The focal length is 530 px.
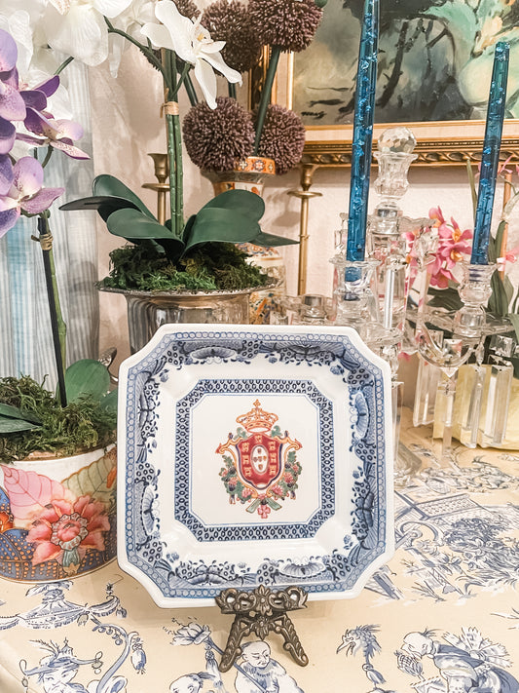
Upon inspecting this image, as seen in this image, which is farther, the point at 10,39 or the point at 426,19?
the point at 426,19

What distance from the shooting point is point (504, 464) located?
30.7 inches

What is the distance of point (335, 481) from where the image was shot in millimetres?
480

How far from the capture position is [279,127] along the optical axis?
2.71 feet

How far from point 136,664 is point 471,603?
0.29 meters

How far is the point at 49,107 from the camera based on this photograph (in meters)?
0.47

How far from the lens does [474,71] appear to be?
0.84 metres

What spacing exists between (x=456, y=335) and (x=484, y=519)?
0.23 metres

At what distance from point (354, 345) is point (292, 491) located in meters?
0.14

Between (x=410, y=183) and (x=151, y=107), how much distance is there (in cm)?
47

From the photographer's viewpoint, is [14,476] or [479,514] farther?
[479,514]

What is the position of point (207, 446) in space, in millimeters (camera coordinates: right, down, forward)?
(-46, 89, 469)

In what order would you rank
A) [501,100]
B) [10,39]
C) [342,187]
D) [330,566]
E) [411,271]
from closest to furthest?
[10,39]
[330,566]
[501,100]
[411,271]
[342,187]

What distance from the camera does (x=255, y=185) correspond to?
2.63ft

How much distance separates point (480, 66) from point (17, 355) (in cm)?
82

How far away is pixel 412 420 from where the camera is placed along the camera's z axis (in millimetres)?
947

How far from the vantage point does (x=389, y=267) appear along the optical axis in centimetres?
61

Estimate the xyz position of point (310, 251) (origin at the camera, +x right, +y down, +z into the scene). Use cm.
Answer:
(10, -19, 105)

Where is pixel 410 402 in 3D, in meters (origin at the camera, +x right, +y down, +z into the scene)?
(0.29, 0.11, 1.02)

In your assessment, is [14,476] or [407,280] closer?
[14,476]

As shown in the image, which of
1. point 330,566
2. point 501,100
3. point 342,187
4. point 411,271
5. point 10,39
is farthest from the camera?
point 342,187

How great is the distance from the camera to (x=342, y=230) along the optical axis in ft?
2.23

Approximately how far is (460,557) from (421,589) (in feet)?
0.26
